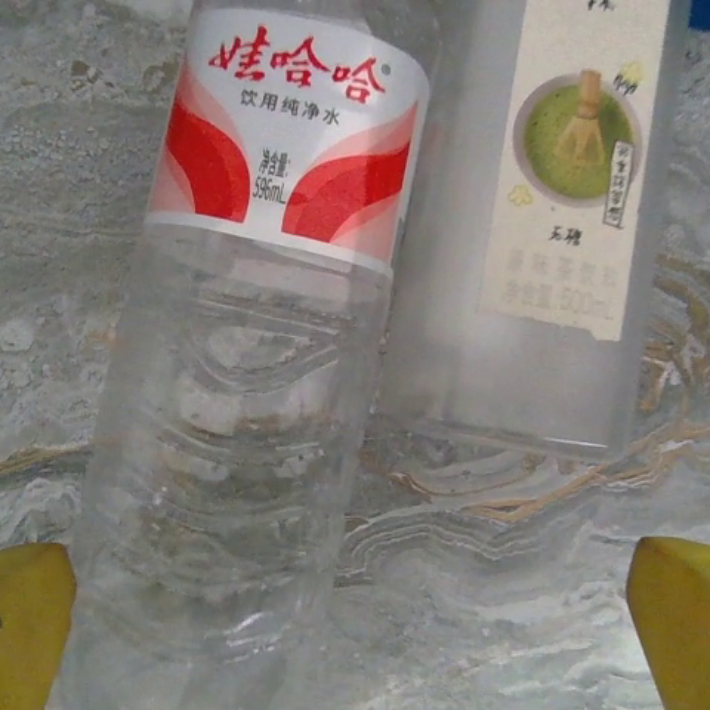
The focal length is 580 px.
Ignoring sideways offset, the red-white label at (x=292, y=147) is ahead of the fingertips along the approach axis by 2 in.
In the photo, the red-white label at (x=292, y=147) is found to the left of the gripper.
